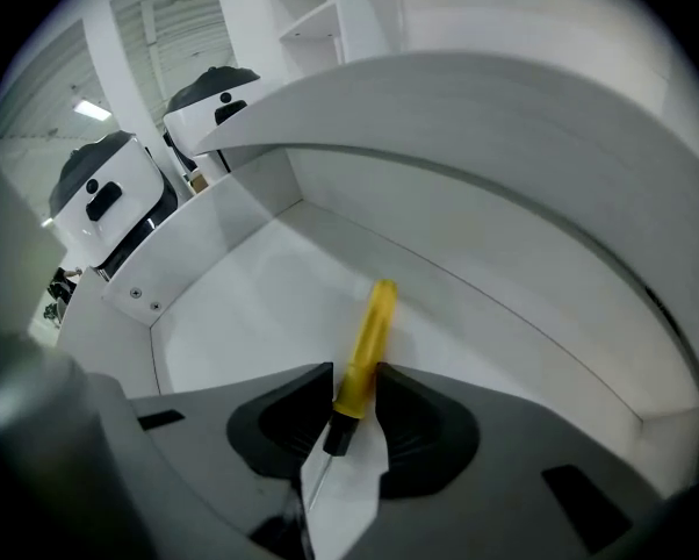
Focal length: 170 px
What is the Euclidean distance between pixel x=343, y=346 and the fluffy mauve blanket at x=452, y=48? I can't spot any fluffy mauve blanket.
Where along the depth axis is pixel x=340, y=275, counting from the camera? ~5.4 inches
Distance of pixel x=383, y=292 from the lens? ~4.6 inches
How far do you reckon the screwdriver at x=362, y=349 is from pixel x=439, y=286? ~2.8 inches
